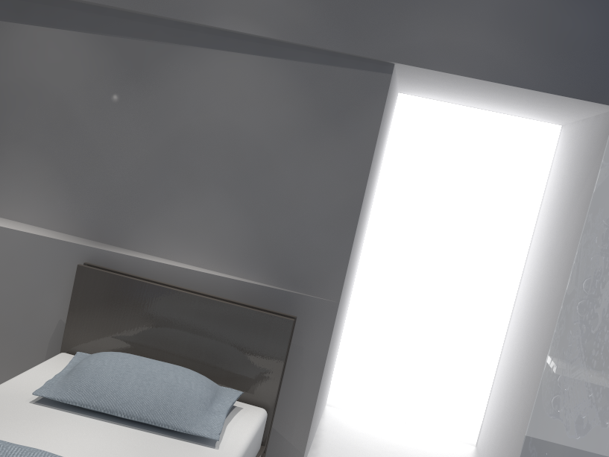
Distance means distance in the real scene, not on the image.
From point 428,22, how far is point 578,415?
1684 mm

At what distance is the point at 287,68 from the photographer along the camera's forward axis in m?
3.00

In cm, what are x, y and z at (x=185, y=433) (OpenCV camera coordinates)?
(-45, 77, 247)

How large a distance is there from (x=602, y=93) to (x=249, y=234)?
165cm

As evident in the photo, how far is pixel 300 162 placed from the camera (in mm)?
3026

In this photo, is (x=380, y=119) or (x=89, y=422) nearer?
(x=89, y=422)

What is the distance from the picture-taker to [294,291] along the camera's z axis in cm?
307

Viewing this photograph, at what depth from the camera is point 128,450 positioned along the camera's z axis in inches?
88.4

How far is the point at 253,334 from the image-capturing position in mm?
2895

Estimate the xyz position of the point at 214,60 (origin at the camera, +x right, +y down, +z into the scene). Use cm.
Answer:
(-42, -77, 305)

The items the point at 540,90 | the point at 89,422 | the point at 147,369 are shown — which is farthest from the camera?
the point at 540,90

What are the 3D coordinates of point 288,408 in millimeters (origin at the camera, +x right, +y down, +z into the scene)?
(-78, 855, 3118)

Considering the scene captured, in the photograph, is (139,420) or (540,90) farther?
(540,90)

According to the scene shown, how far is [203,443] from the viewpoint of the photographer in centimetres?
242

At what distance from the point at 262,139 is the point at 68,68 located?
1012mm

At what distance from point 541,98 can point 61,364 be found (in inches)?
95.9

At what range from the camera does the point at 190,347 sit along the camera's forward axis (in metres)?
2.94

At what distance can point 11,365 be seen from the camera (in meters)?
3.16

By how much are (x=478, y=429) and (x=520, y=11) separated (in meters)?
2.75

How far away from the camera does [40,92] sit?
10.5 ft

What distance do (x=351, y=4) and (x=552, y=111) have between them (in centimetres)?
120

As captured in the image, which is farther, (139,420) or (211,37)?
(211,37)

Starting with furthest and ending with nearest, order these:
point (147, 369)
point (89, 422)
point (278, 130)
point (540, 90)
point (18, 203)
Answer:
point (18, 203), point (278, 130), point (540, 90), point (147, 369), point (89, 422)
